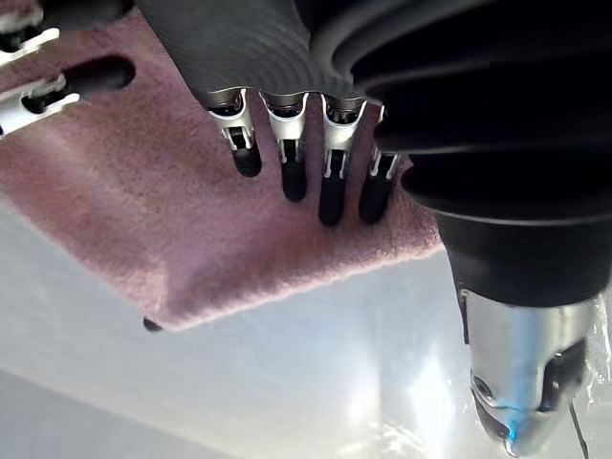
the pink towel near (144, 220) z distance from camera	7 in
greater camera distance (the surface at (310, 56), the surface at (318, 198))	the surface at (318, 198)
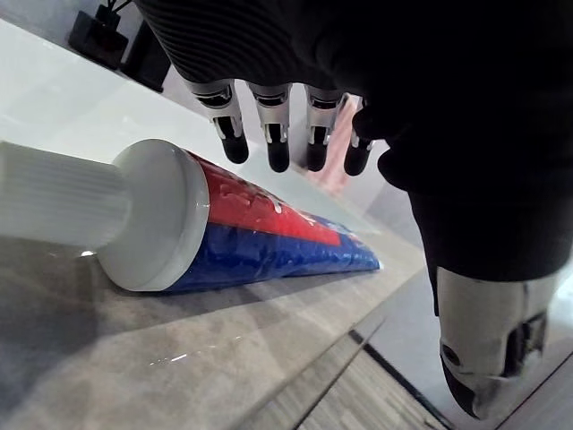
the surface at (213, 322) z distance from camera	4 in
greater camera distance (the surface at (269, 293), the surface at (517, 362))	the surface at (269, 293)
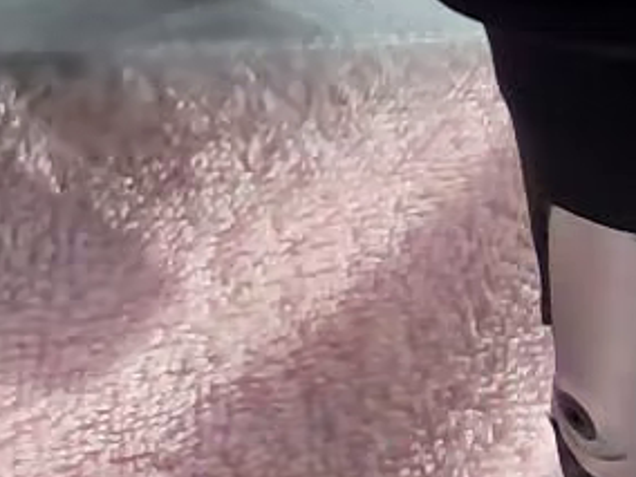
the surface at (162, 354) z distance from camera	5 in
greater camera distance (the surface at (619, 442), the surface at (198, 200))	the surface at (198, 200)
